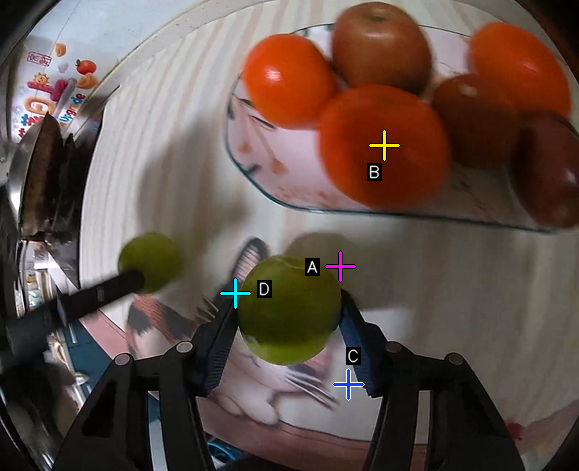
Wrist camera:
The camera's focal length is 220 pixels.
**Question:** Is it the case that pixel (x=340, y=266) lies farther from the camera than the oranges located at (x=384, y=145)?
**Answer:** Yes.

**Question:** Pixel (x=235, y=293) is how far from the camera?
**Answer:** About 165 mm.

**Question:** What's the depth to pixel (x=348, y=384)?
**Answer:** About 132 mm.

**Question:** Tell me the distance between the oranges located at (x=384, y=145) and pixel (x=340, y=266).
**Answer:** About 83 mm.

